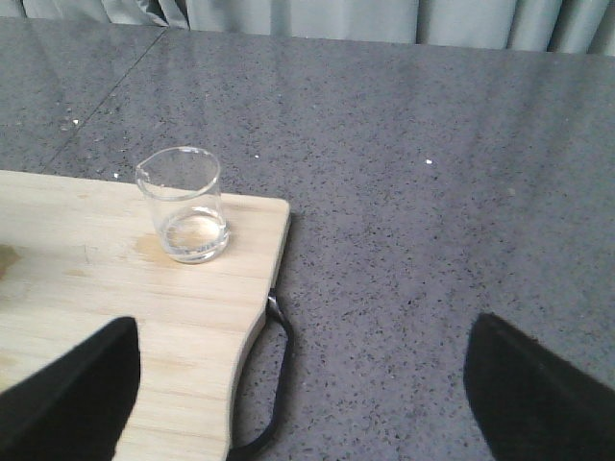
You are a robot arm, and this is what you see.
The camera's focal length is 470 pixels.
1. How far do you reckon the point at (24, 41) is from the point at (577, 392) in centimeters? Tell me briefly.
Taking depth into account, the point at (24, 41) and the point at (577, 392) are 68.6 cm apart.
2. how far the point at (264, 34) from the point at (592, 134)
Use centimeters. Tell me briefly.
Between the point at (264, 34) and the point at (592, 134), the distance is 40.3 cm.
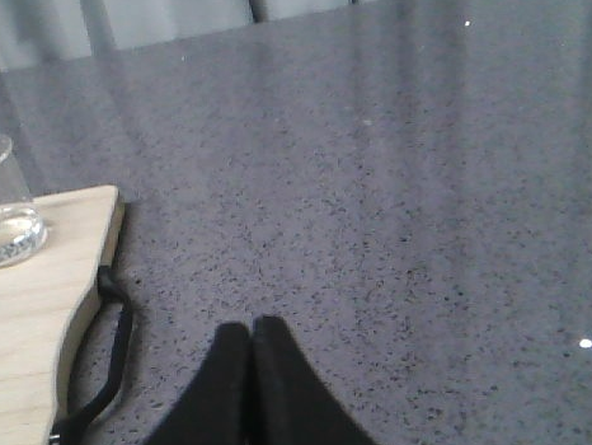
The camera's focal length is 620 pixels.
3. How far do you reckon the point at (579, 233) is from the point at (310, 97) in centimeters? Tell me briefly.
Taking depth into account, the point at (579, 233) and the point at (310, 97) are 24.8 cm apart.
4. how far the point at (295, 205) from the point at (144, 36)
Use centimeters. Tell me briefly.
Between the point at (295, 205) and the point at (144, 36), the distance is 40.4 cm.
